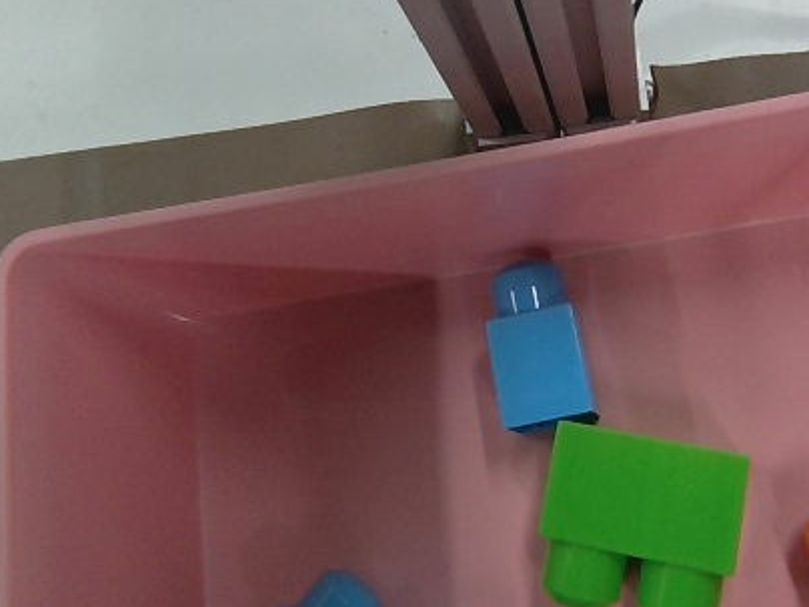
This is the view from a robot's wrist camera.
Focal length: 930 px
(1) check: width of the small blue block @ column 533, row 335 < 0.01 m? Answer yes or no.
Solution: No.
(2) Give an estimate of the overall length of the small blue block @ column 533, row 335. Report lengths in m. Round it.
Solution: 0.06
